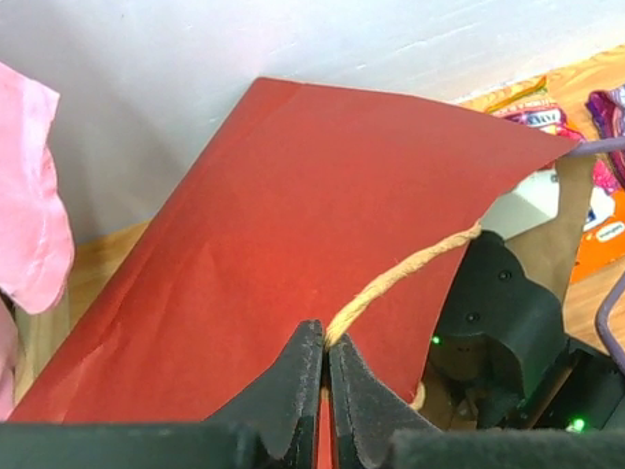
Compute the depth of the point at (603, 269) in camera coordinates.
about 42.0 cm
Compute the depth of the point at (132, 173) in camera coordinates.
about 49.2 cm
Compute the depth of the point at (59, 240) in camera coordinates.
about 29.7 cm
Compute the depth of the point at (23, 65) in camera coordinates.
about 38.4 cm
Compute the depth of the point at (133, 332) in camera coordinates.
about 32.3 cm
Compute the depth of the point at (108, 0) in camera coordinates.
about 36.6 cm
